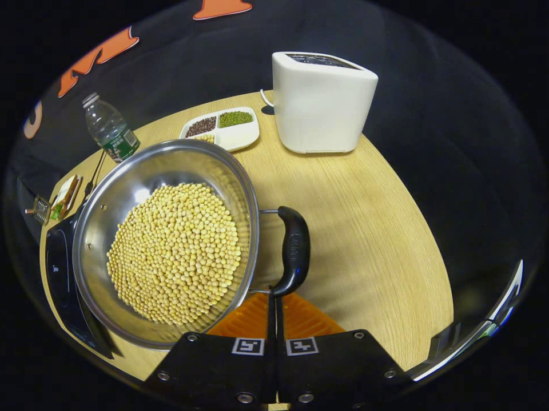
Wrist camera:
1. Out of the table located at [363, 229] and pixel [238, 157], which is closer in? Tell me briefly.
Should be the table located at [363, 229].
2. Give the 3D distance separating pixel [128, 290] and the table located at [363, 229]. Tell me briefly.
Roughly 319 mm.
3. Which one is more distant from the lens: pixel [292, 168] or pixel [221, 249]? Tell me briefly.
Pixel [292, 168], I'd say.
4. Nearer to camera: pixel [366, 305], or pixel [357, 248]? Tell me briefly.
Pixel [366, 305].
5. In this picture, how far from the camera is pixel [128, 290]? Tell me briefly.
About 165 mm.
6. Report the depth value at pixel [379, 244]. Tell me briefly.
198 mm, roughly.
